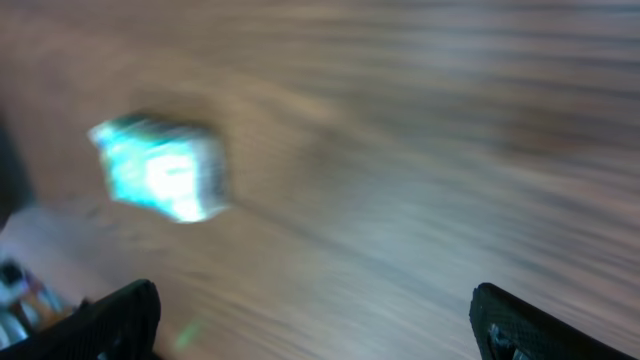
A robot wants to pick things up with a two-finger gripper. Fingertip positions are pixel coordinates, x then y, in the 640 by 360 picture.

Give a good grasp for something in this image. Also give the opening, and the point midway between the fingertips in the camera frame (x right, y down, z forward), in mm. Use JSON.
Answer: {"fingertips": [[165, 99], [215, 226]], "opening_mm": 82, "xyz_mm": [-75, -7, 195]}

